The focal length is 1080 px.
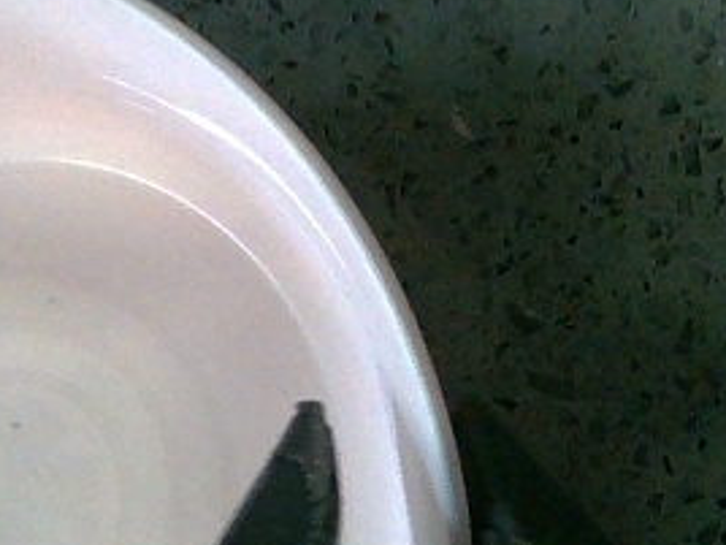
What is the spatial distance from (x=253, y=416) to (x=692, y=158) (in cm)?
6.1

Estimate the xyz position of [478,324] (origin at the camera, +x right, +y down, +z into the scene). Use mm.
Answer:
(14, 6, 132)

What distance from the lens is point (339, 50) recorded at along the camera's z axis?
139mm

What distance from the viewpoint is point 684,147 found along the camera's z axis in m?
0.130

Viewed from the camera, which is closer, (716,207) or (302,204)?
(302,204)

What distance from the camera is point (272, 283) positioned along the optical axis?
0.132 m

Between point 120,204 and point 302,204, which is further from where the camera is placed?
point 120,204

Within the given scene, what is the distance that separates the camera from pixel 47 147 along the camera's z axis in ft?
0.439

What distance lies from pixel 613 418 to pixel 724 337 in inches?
0.62

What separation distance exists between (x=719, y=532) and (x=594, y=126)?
0.160ft

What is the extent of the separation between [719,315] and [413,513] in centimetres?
5.9

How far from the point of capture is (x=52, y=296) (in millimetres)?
136

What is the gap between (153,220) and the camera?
0.440 feet

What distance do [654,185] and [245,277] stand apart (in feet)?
0.165

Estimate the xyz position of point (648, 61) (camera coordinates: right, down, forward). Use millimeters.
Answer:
(35, -26, 132)

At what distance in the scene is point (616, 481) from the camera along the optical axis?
128 millimetres

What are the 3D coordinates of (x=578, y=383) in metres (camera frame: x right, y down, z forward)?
(0.025, 0.013, 0.130)

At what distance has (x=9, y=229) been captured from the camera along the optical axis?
5.39 inches

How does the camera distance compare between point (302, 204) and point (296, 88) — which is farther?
point (296, 88)

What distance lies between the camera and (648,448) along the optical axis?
5.03 inches
